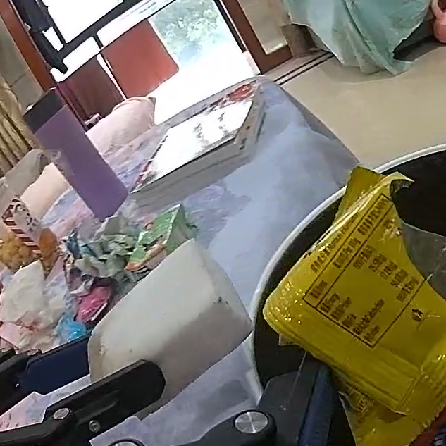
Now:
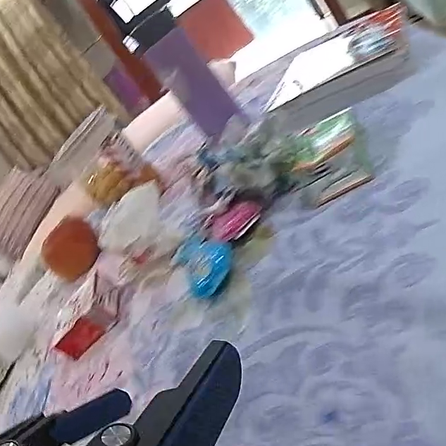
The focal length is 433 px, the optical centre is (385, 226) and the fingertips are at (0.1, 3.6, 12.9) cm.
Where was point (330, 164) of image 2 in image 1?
[151, 264]
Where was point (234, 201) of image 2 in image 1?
[94, 286]
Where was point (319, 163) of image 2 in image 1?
[144, 263]
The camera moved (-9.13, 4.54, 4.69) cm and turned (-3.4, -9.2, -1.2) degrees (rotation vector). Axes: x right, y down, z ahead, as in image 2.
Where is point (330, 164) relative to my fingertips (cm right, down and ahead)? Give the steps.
In image 1: (151, 264)
Lens distortion: too large to triangulate
Depth: about 26.2 cm
Right of the camera = (x - centre x) * depth / focal length = (330 - 385) * 26.2 / 433 = -3.3 cm
Down from the camera = (y - centre y) * depth / focal length = (164 - 226) * 26.2 / 433 = -3.8 cm
Offset = (right, down, depth) - fingertips = (-3.3, -3.8, 26.2) - (0.1, 3.6, 12.9) = (-3.4, -7.4, 13.3) cm
Would closing now pinch that exact spot? no
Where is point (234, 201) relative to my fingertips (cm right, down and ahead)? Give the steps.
In image 1: (94, 286)
Lens distortion: too large to triangulate
Depth: about 31.8 cm
Right of the camera: about -11.6 cm
Down from the camera: about -1.9 cm
Offset = (right, down, depth) - fingertips = (-11.6, -1.9, 31.8) - (0.1, 3.6, 12.9) = (-11.7, -5.5, 18.9) cm
Would closing now pinch that exact spot? no
